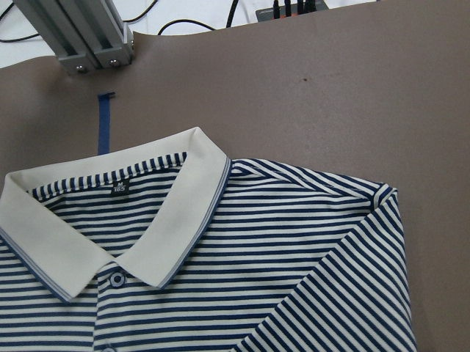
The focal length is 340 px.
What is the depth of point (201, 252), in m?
0.252
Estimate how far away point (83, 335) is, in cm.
23.7
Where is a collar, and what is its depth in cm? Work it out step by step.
Pixel: (61, 257)
Opposite edges: (11, 248), (219, 198)
Size in pixels = √((219 − 11)² + (248 − 198)²) = 214 px
Real size ≈ 16.3 cm
Depth = focal length × real size ÷ size in pixels = 340 × 16.3 ÷ 214 = 25.9 cm
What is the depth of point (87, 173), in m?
0.279
